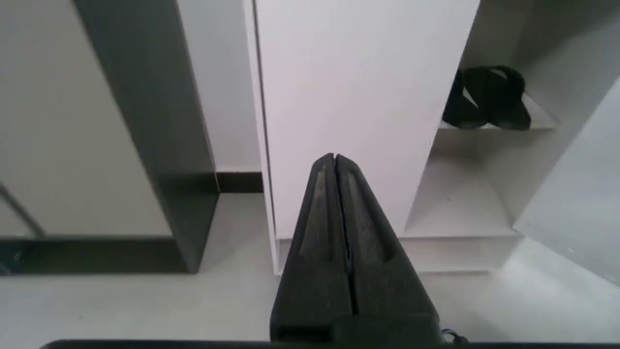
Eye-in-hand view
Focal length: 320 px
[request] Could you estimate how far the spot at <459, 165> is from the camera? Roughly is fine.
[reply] 77 cm.
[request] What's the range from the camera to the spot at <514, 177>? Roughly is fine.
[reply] 64 cm, roughly.
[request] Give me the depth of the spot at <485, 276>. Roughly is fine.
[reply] About 73 cm from the camera.
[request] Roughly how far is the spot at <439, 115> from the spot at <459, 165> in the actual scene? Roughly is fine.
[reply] It's about 38 cm.
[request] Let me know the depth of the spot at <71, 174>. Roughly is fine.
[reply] The depth is 50 cm.
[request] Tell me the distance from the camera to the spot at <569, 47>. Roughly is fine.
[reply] Roughly 51 cm.
